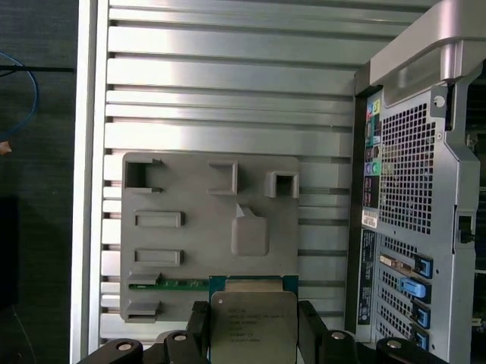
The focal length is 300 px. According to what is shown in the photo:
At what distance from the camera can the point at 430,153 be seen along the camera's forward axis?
244 mm

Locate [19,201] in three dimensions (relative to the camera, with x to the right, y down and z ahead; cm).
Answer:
(-89.2, 6.2, 118.2)

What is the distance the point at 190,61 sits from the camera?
371 mm

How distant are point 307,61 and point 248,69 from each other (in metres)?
0.075

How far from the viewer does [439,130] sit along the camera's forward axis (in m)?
0.234

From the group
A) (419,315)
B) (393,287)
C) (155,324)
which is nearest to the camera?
(419,315)

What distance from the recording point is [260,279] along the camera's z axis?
0.155 metres

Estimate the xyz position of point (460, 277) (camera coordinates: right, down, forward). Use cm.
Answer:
(15.7, 6.7, 21.5)

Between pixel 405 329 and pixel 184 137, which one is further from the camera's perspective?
pixel 184 137

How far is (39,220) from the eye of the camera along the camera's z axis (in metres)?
1.185

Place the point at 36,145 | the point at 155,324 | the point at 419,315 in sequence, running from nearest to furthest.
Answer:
the point at 419,315, the point at 155,324, the point at 36,145

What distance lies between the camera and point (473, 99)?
1.193ft

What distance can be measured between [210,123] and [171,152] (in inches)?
2.39

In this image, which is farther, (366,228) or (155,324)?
(155,324)

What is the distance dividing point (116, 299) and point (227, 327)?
288 millimetres

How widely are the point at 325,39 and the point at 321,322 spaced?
0.356 m

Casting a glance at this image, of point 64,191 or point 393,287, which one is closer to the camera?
point 393,287

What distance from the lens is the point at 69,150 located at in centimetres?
119.0

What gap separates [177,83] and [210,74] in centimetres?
4.2

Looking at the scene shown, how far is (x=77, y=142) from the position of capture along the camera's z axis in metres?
0.368

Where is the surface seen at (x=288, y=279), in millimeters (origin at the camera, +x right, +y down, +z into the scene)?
(23, 49, 155)

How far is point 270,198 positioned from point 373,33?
0.248 metres

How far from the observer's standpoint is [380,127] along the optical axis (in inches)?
12.93
